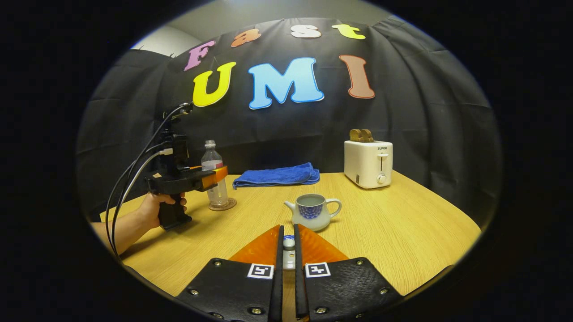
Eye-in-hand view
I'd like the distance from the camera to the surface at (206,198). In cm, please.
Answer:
43.6
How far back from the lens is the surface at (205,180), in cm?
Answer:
23.5
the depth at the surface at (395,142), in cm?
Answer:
55.9
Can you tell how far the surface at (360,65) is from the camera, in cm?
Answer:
50.1
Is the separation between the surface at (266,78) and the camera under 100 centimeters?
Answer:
Yes.
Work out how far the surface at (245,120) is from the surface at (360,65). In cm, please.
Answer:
69.0
